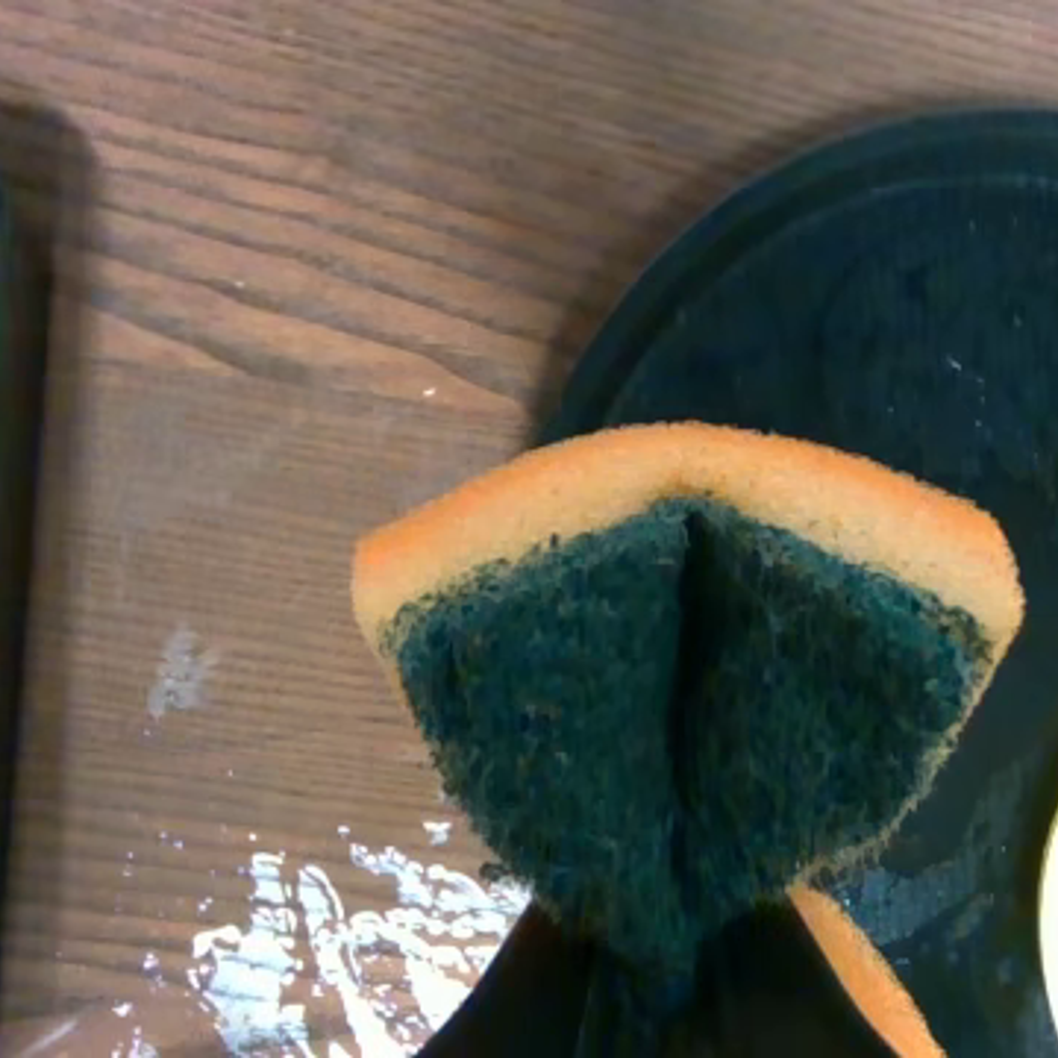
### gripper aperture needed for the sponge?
About 43 mm.

